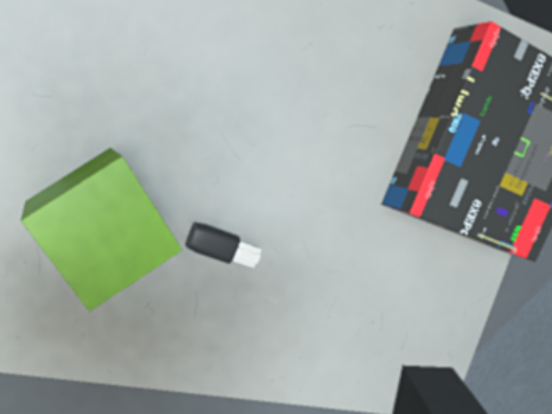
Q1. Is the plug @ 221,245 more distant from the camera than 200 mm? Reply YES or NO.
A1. YES

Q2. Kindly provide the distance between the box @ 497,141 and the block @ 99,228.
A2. ~233 mm

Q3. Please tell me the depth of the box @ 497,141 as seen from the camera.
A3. ~336 mm

